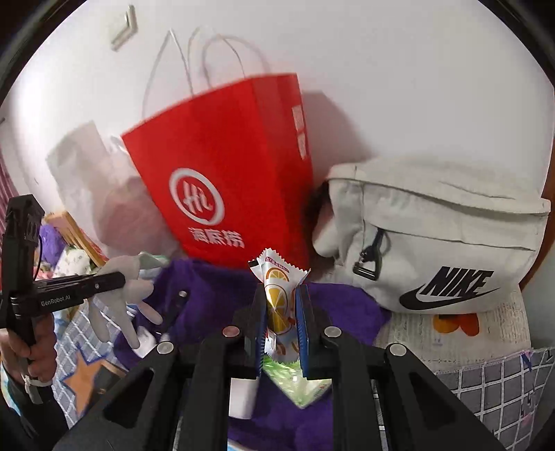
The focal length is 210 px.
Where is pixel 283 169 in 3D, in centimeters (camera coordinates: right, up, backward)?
(0.2, 6.8, -21.3)

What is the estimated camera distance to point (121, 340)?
23.7 cm

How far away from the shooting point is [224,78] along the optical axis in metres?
0.24

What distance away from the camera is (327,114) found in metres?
0.25

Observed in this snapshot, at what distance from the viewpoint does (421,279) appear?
19.2cm

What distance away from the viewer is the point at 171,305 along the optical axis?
1.023 feet

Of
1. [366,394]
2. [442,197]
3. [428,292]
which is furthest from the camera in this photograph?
[428,292]

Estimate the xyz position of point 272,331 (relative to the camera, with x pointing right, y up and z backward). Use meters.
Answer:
(-0.005, -0.052, -0.109)

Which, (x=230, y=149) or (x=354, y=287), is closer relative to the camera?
(x=230, y=149)

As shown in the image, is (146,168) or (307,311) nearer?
(307,311)

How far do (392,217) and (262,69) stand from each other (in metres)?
0.25

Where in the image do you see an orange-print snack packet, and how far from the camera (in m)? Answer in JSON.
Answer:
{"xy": [278, 295], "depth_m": 0.119}

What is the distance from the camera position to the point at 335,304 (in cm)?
24.8

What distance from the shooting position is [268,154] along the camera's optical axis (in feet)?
0.62

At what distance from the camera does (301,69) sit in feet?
0.71

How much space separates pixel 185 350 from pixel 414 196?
21.2 cm

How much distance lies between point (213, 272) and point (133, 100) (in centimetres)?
38.9

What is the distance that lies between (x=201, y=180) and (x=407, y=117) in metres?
0.28
